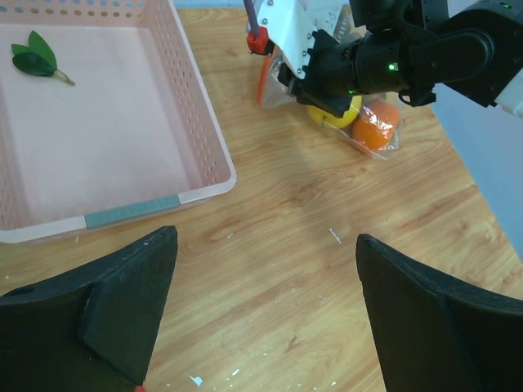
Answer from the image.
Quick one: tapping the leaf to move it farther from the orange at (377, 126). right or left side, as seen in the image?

Right.

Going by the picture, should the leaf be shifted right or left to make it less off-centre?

Right.

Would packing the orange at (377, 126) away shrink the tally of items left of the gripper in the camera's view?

No.

